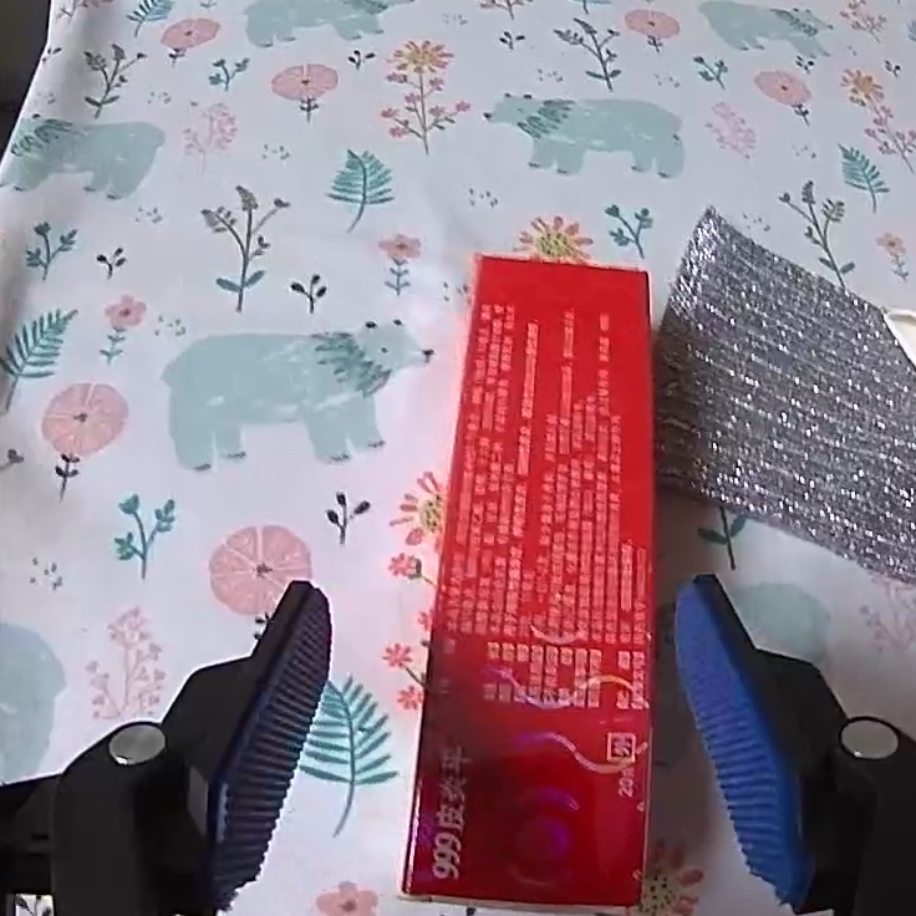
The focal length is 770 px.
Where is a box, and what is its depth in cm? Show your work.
Location: (546, 554)
Edge pixels: (436, 575), (654, 596)
Span in pixels = √((654 - 436)² + (596 - 575)²) = 219 px
True span ≈ 4.0 cm
Depth = focal length × true span / span in pixels = 770 × 4.0 / 219 = 14.1 cm
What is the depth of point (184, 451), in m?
0.17
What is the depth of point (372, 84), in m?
0.24
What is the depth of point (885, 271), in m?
0.22
